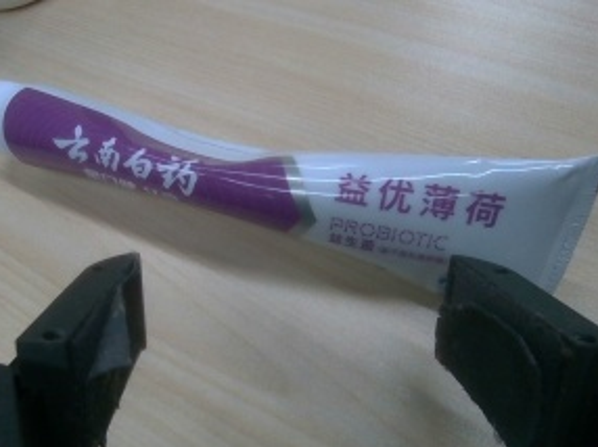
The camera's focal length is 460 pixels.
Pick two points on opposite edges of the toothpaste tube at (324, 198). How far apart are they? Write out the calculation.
True size: about 17.1 cm
Edge pixels: (19, 160), (579, 231)
Apparent size = sqrt((579 - 19)^2 + (231 - 160)^2) = 564 px
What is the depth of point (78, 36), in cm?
21.5
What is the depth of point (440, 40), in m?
0.17
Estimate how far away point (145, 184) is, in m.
0.14
